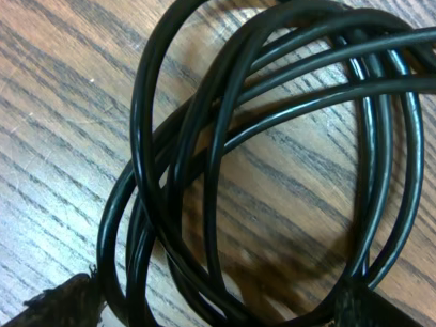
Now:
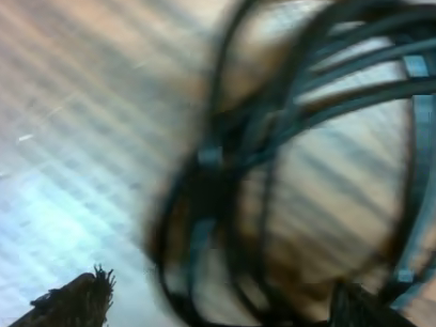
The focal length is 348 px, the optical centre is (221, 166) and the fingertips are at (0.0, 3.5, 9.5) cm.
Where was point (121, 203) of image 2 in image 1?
[85, 214]
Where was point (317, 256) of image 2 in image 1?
[276, 260]
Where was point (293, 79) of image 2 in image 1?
[225, 92]
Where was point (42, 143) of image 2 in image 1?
[7, 159]
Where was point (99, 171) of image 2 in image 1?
[64, 184]
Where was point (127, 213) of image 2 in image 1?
[92, 224]
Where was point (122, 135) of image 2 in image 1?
[82, 148]
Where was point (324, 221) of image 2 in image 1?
[281, 226]
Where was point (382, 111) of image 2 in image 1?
[330, 114]
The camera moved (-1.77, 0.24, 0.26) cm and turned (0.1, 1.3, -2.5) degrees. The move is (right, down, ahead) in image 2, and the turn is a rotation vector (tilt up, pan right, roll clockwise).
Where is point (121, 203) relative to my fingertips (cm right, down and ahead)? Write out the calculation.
Match in image 1: (85, 214)
Lens distortion: small
With the camera's turn undone = (85, 214) rotated by (-0.1, -1.3, 2.5) degrees = (74, 209)
Parallax in x = 74 - 121 = -47 px
Pixels from centre = 74 - 221 = -147 px
Depth = (focal length * move right - pixels from centre * move ahead) / parallax = (348 * (-1.77) - (-147) * 0.26) / (-47) = (-615.96 - (-38.22)) / (-47) = -577.74 / (-47) = 12.3 cm
Right of the camera = (x - centre x) * depth / focal length = (121 - 221) * 12.3 / 348 = -3.5 cm
Down from the camera = (y - centre y) * depth / focal length = (203 - 166) * 12.3 / 348 = 1.3 cm
From the fingertips = (right, down, depth) - fingertips = (-3.5, 1.3, 12.3) - (0.0, 3.5, 9.5) = (-3.5, -2.2, 2.8) cm
If I closed now, would that point be between the fingertips? no
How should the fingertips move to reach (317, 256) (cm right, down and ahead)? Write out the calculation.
Match in image 1: (276, 260)
Lens distortion: small
With the camera's turn undone = (276, 260) rotated by (-0.1, -1.3, 2.5) degrees = (264, 262)
Parallax in x = 264 - 317 = -53 px
Pixels from centre = 264 - 221 = 43 px
Depth = (focal length * move right - pixels from centre * move ahead) / parallax = (348 * (-1.77) - 43 * 0.26) / (-53) = (-615.96 - 11.18) / (-53) = -627.14 / (-53) = 11.8 cm
Right of the camera = (x - centre x) * depth / focal length = (317 - 221) * 11.8 / 348 = 3.3 cm
Down from the camera = (y - centre y) * depth / focal length = (256 - 166) * 11.8 / 348 = 3.1 cm
From the fingertips = (right, down, depth) - fingertips = (3.3, 3.1, 11.8) - (0.0, 3.5, 9.5) = (3.3, -0.4, 2.3) cm
If I closed now, would that point be between the fingertips? no
